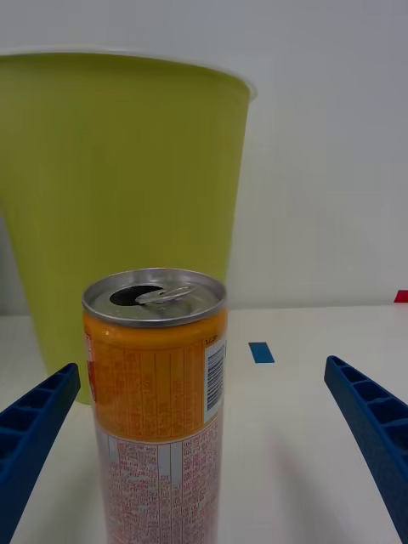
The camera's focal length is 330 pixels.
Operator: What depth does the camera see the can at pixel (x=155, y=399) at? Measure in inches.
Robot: 4.2 inches.
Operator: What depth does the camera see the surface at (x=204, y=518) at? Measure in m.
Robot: 0.135 meters.
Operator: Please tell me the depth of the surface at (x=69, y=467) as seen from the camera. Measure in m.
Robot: 0.202 meters.
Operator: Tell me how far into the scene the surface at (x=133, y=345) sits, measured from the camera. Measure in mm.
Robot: 100 millimeters.
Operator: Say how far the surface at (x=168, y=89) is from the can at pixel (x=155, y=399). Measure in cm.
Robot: 15.0 centimeters.
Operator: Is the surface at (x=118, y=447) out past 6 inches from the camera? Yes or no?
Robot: No.
